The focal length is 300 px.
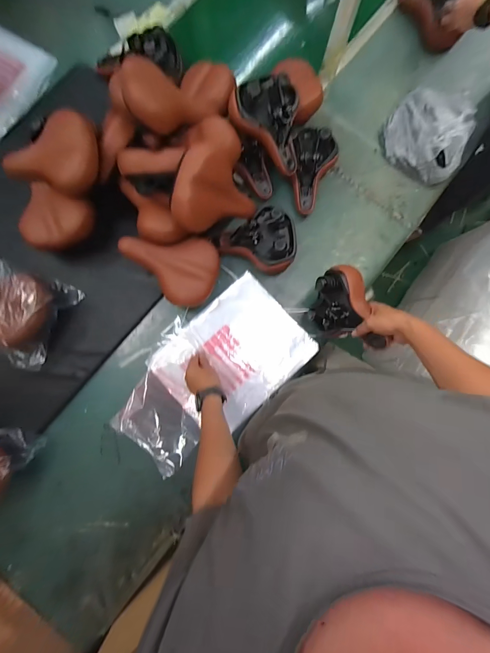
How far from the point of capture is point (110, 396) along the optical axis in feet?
2.727

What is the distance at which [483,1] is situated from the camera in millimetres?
793

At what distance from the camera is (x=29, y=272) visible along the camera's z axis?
2.469 feet

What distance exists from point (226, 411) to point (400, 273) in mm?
1278

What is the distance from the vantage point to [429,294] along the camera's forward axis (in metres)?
1.341

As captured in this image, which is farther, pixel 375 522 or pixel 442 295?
pixel 442 295

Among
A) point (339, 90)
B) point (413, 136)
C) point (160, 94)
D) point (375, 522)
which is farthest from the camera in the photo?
point (339, 90)

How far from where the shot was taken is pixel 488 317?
87.2 cm

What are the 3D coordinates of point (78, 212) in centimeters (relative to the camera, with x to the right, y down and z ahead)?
(-43.3, -29.8, 76.9)

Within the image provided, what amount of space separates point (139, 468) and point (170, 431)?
12.5 cm

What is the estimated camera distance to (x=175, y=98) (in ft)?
2.348

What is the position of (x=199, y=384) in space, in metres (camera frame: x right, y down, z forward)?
(-0.106, 0.136, 0.689)

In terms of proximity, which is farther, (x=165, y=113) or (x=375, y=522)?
(x=165, y=113)

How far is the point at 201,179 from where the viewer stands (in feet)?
2.043

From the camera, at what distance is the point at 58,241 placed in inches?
29.86

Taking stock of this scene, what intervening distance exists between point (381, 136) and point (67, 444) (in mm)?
1294

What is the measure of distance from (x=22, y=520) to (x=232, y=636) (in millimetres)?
868

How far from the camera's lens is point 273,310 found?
0.861 meters

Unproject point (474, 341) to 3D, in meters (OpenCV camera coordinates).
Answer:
(0.693, 0.046, 0.891)

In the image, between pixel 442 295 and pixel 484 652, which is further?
pixel 442 295

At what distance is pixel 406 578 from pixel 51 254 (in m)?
0.916

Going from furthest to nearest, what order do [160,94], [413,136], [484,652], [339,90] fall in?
1. [339,90]
2. [413,136]
3. [160,94]
4. [484,652]

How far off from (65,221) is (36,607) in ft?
3.178
